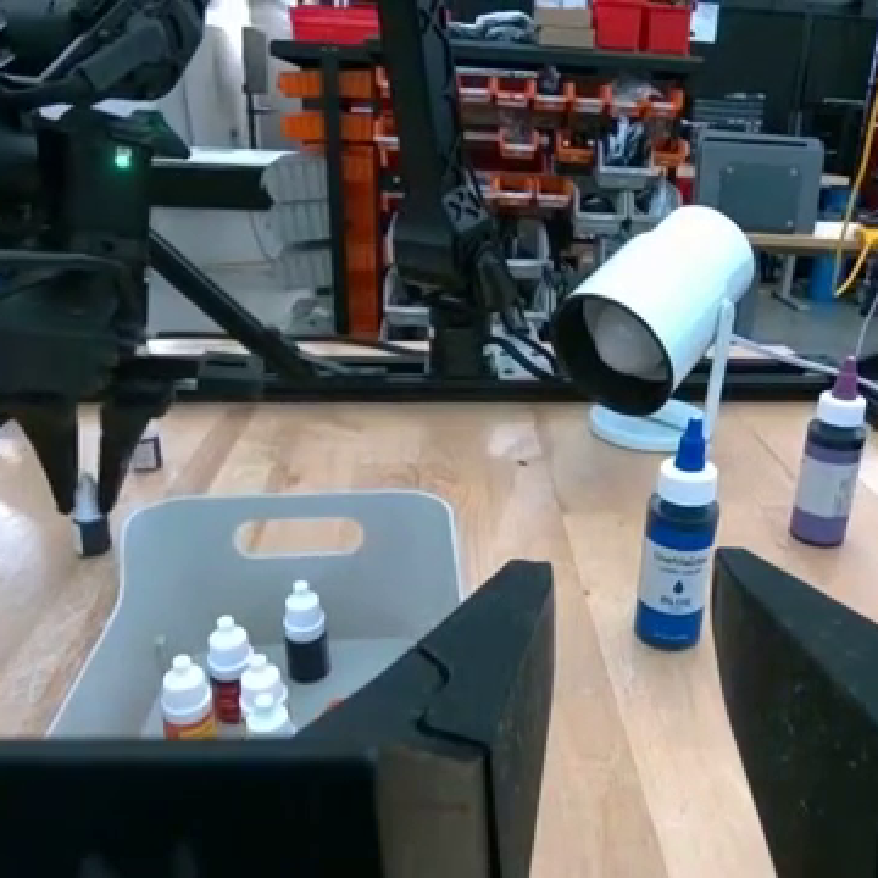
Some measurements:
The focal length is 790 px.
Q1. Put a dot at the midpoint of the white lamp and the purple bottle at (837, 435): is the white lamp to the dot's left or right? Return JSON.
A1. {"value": "left"}

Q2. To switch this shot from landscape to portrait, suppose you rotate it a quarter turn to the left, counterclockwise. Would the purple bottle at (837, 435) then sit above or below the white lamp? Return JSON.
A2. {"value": "above"}

